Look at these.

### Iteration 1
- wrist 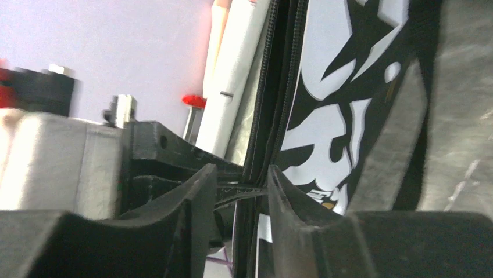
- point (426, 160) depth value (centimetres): 26.3

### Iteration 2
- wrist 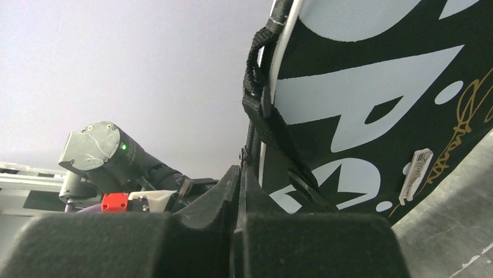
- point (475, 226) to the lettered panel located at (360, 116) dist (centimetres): 22.4
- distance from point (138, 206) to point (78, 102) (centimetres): 59.1

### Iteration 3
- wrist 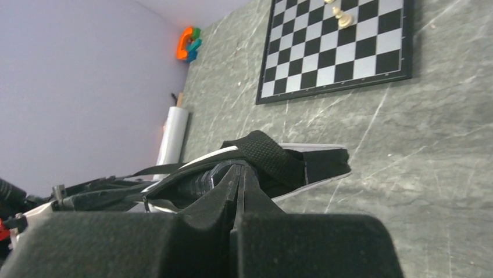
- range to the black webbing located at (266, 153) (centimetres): 15.7
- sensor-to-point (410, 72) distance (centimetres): 36.0
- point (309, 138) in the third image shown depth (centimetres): 48.1

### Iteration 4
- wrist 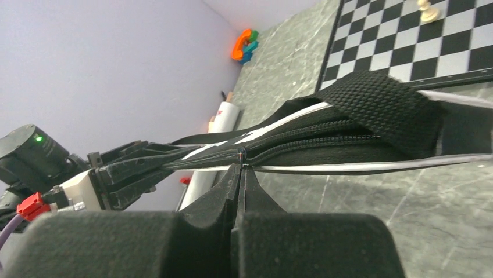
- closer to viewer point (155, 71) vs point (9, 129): point (9, 129)
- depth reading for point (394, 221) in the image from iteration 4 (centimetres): 35.1
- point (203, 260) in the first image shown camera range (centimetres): 11.2
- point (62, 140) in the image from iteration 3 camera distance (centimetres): 71.7
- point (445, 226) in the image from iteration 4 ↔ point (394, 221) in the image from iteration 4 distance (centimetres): 5.9
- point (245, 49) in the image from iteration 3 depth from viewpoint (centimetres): 70.6
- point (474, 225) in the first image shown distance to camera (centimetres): 3.2
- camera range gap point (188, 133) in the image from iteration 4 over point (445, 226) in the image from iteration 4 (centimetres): 57.8
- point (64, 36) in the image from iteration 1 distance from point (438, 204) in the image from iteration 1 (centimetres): 62.3
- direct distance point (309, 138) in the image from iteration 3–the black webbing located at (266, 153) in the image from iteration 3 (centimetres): 34.0
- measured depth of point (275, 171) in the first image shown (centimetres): 12.8
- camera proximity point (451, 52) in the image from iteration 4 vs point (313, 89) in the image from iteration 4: point (451, 52) in the image from iteration 4
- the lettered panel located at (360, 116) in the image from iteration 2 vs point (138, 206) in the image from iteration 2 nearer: lettered panel located at (360, 116) in the image from iteration 2
